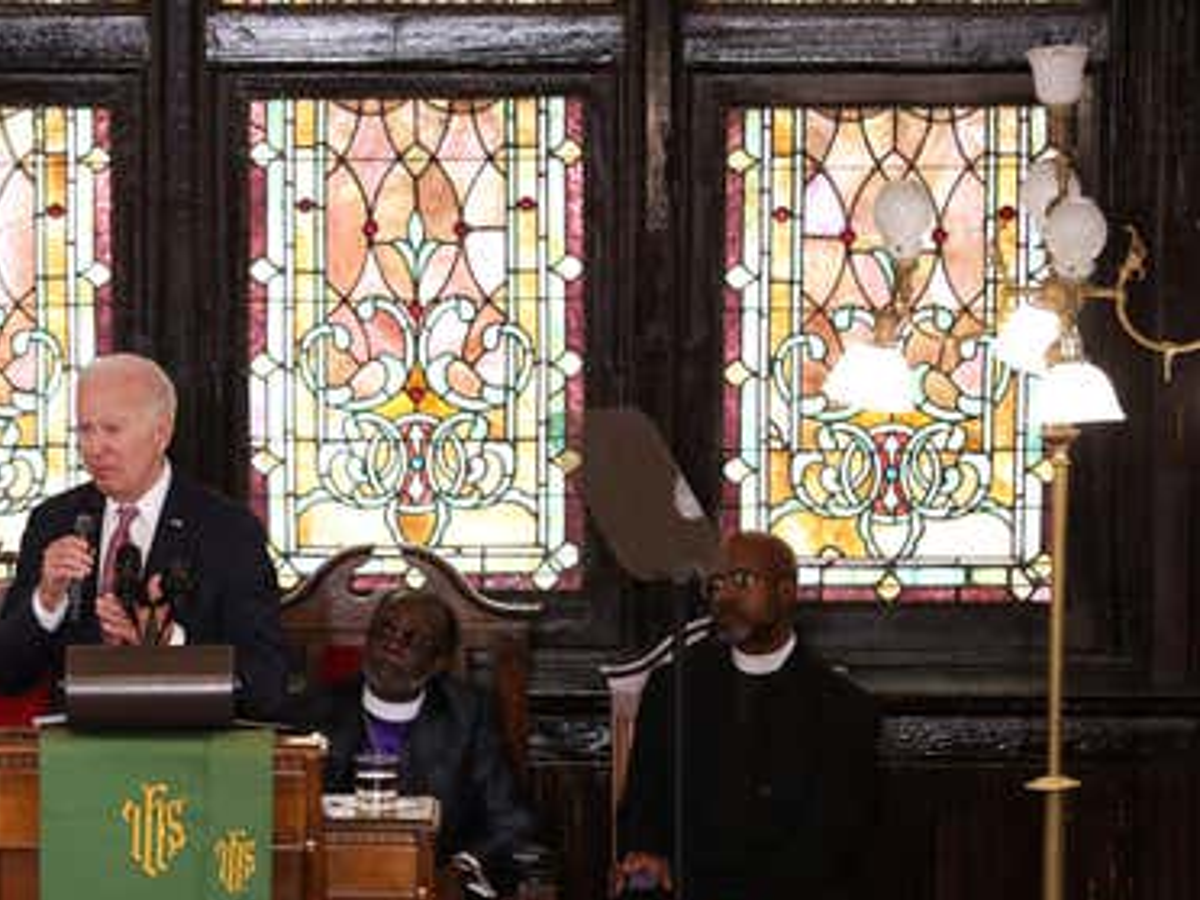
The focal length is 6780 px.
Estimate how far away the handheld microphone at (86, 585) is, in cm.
1265.3
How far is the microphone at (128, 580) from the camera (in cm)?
1225.8
